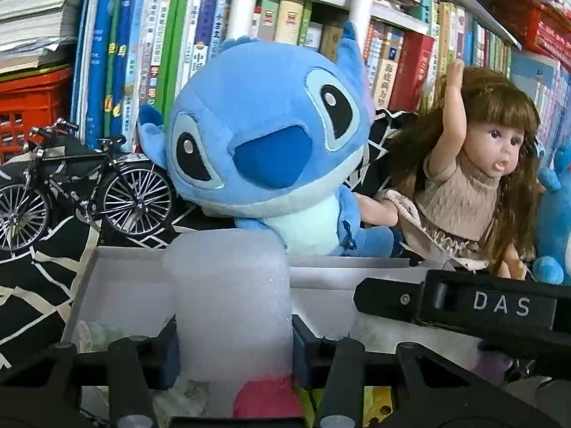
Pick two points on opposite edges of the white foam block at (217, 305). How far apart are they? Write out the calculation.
True size ~ 4.2 cm
Endpoints: (175, 308), (291, 301)
Apparent size = sqrt((291 - 175)**2 + (308 - 301)**2) = 116 px
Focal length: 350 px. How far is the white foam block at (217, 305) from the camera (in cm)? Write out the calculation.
Depth = focal length * true size / apparent size = 350 * 4.2 / 116 = 12.7 cm
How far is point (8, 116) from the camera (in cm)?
24.1
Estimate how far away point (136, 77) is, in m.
0.271
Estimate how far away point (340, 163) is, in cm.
22.0
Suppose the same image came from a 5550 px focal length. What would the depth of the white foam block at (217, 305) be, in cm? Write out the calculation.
Depth = focal length * true size / apparent size = 5550 * 4.2 / 116 = 200.9 cm
